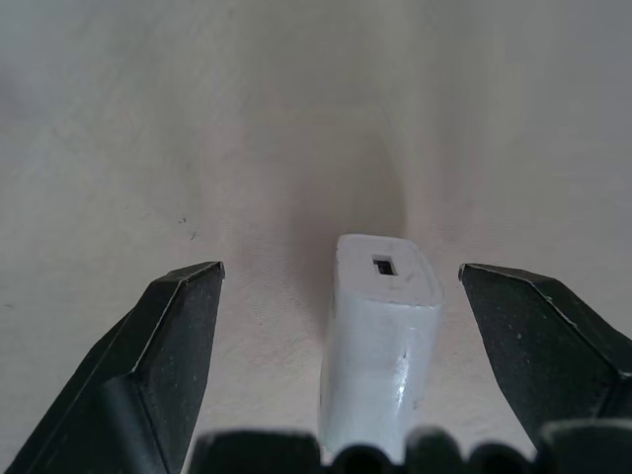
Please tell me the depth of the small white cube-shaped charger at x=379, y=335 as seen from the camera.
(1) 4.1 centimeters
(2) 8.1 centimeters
(2) 8.1 centimeters
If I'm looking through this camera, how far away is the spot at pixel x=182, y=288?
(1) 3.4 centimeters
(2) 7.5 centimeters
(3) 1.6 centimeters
(2) 7.5 centimeters
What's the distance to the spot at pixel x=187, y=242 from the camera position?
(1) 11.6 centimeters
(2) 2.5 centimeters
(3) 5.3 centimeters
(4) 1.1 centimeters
(1) 11.6 centimeters
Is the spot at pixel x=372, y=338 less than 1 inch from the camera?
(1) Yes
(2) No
(2) No
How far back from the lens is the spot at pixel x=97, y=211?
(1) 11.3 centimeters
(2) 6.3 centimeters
(1) 11.3 centimeters
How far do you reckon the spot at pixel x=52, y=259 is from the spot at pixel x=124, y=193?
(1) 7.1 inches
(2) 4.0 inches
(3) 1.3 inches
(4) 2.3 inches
(3) 1.3 inches
